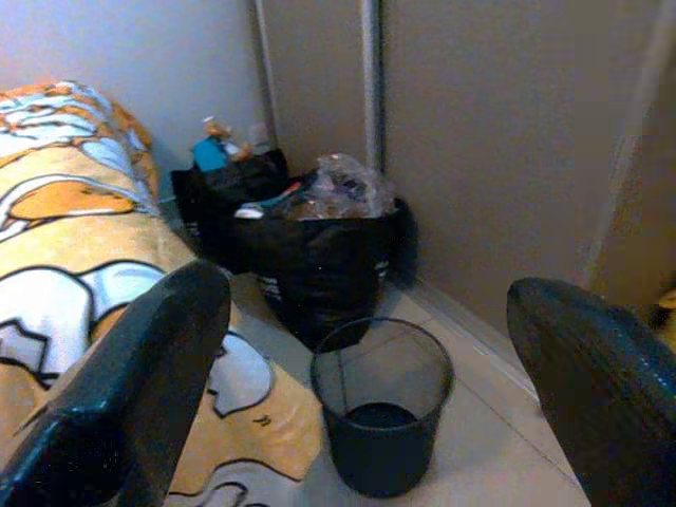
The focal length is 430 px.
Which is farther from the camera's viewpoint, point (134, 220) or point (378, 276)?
point (378, 276)

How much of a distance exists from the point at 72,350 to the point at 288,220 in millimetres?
726

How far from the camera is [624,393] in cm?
6.3

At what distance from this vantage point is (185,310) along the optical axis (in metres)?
0.08

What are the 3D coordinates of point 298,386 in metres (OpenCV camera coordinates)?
(-0.050, 0.179, 0.565)

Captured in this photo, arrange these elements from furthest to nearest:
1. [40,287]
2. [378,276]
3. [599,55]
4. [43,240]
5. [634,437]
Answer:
[378,276], [599,55], [43,240], [40,287], [634,437]

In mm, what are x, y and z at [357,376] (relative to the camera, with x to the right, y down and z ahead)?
(44, 267, 906)

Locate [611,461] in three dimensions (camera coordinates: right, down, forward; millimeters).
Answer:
(44, 34, 69)

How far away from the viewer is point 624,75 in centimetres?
61.6

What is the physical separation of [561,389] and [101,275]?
1.440 feet

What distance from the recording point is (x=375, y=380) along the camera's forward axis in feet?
3.02

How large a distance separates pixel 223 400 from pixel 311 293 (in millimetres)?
606

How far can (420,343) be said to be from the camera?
0.81 m

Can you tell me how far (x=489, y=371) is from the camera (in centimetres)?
100.9

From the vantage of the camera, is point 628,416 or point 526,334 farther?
point 526,334

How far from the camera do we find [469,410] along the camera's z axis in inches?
36.57

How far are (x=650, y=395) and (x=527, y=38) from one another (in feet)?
2.65

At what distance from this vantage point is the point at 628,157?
0.65 meters

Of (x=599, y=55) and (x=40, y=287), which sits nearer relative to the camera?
(x=40, y=287)

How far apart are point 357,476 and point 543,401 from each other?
80.2cm

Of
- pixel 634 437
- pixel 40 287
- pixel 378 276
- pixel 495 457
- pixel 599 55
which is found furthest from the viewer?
pixel 378 276

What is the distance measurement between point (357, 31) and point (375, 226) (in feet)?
1.60

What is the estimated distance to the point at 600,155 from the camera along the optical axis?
682mm
